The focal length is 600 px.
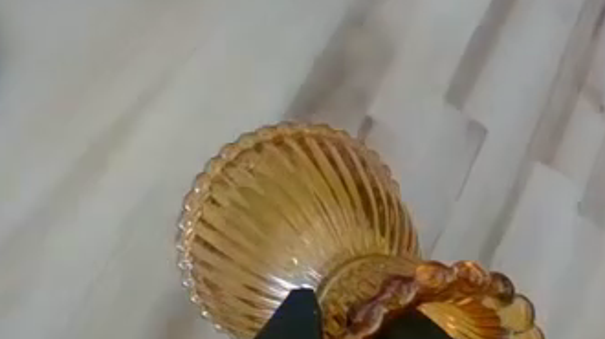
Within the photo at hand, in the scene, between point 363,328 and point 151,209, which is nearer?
point 363,328

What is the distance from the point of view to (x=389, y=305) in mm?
95

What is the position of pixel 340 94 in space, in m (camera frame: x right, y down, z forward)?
(0.027, -0.053, 0.435)

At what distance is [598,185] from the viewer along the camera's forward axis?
467 millimetres

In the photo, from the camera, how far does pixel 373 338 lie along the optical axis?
0.088 meters

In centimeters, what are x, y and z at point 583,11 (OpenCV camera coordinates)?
(23.6, -13.1, 51.2)

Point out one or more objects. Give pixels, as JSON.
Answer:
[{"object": "amber glass holder", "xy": [303, 228]}]

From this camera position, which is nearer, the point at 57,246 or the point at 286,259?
the point at 286,259

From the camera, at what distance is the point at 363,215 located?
0.138m

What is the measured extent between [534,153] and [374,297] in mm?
400

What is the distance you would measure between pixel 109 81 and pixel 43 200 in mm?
56

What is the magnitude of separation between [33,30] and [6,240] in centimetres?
8.7

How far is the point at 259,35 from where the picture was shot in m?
0.269

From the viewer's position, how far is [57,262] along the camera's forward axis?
0.728 feet

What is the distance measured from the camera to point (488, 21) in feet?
1.592

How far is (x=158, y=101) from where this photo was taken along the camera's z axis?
0.249m

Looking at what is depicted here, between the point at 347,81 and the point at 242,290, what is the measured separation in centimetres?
31.7

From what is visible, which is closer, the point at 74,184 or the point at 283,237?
the point at 283,237
